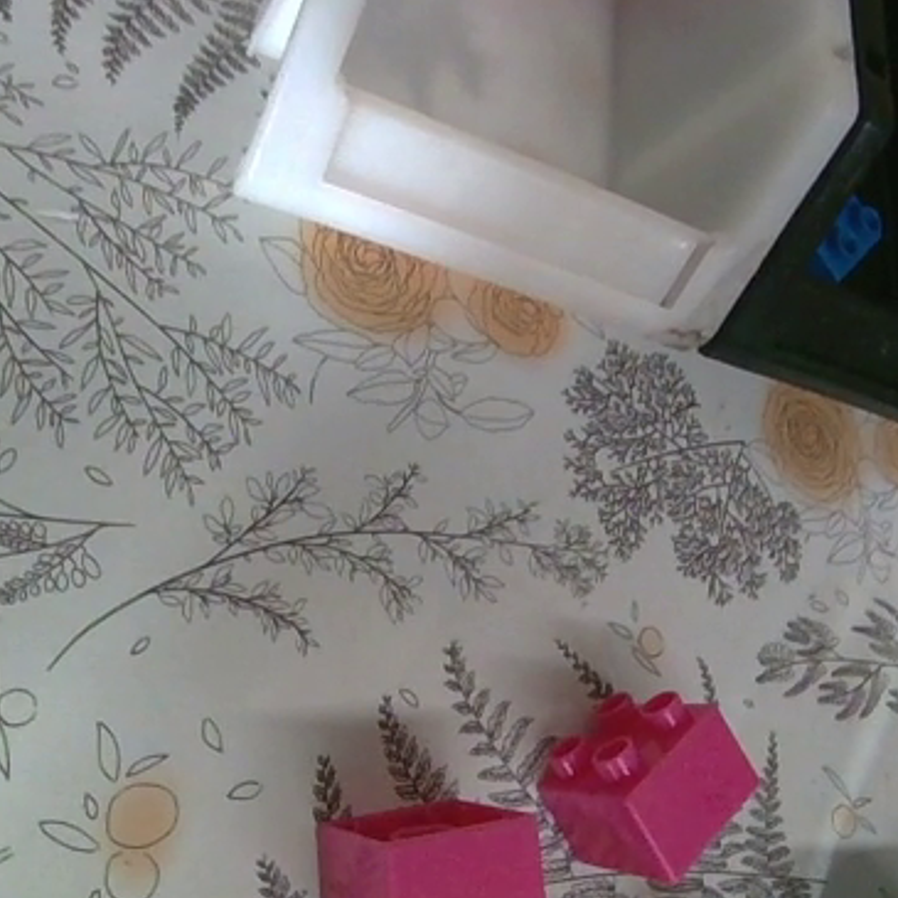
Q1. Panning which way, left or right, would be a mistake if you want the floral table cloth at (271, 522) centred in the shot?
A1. Right.

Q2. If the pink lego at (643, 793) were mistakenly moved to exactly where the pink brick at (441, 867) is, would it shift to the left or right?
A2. Left.

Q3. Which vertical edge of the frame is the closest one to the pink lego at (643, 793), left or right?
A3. Right.

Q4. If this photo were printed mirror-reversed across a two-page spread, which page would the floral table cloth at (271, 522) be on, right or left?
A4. Right.

